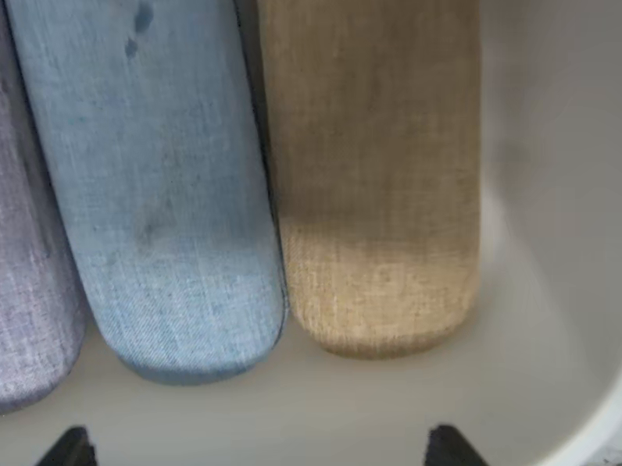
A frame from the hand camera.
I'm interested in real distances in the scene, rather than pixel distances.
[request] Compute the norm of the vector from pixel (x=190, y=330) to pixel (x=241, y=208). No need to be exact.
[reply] 39 millimetres
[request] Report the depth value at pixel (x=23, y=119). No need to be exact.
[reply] 138 millimetres
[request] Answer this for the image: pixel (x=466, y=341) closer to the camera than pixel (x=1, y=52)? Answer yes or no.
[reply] no
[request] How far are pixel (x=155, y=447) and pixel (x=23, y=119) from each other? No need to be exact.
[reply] 95 millimetres
